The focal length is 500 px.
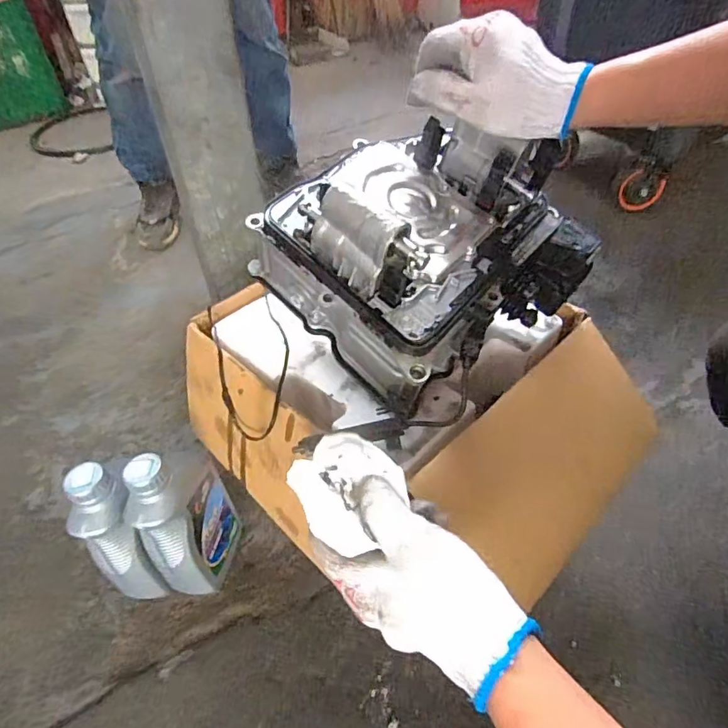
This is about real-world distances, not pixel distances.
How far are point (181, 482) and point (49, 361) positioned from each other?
0.626 metres

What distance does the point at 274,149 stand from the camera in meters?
1.229

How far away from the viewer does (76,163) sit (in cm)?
159.5

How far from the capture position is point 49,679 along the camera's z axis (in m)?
0.582

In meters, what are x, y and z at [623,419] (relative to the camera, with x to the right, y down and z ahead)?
(0.273, 0.059, 0.524)

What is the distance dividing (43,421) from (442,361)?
0.781 meters

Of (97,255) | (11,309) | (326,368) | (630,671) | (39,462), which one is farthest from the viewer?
(97,255)

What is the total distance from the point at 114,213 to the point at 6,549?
943mm

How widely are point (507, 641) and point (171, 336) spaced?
2.906 feet

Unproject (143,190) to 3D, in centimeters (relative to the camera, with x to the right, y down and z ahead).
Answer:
(-53.6, -42.3, 121.0)

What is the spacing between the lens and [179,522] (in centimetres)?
52.4

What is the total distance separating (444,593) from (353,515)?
0.074 m

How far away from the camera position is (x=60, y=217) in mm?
1392

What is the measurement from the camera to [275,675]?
1.873 ft

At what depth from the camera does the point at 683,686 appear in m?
0.539

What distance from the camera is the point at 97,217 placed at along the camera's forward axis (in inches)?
53.54

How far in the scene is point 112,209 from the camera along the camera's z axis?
1.362 m

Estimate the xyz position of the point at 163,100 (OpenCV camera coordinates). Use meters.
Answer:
(-0.224, -0.295, 0.557)

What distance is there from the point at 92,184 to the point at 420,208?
1421 mm

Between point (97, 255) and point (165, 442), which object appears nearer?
point (165, 442)

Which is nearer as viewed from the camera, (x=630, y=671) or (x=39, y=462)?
(x=630, y=671)

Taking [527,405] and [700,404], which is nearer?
[527,405]

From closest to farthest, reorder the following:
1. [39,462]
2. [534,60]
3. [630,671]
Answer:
1. [534,60]
2. [630,671]
3. [39,462]
